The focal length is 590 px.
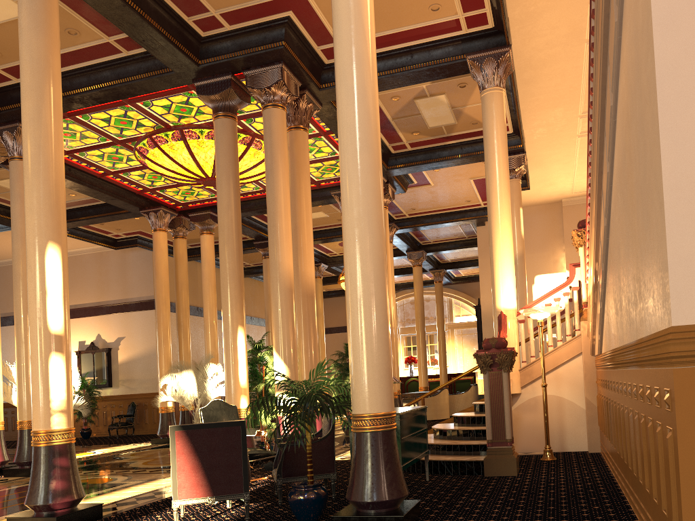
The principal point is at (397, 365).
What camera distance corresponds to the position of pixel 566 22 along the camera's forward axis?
8.73m

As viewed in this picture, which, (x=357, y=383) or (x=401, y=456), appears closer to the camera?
(x=357, y=383)

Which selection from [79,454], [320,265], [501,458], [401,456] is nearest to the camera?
[401,456]

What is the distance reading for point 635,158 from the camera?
3.67 metres

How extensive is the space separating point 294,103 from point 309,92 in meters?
0.29

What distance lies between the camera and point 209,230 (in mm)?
15427

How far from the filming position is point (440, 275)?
25.5 m

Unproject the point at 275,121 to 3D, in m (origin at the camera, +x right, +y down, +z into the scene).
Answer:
(-1.80, -3.60, 8.72)

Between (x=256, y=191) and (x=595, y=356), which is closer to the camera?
(x=595, y=356)

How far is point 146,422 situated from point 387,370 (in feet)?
53.8

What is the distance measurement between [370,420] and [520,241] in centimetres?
918

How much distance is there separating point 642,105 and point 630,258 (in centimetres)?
115

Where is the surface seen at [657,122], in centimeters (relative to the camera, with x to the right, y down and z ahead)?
(129, -120, 292)

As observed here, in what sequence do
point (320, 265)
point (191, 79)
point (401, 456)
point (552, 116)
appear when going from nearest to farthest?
point (401, 456), point (191, 79), point (552, 116), point (320, 265)

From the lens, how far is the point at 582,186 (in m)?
16.6

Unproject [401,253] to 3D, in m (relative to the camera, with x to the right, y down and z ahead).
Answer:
(0.22, -4.23, 22.26)

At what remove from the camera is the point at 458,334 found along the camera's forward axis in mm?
29954

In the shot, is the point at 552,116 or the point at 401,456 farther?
the point at 552,116

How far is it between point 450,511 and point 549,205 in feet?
48.9

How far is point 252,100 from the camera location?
10200 millimetres

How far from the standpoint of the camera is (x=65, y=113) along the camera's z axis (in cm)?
1018

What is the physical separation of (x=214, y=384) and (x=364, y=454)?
440 inches

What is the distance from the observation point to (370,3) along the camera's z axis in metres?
4.83
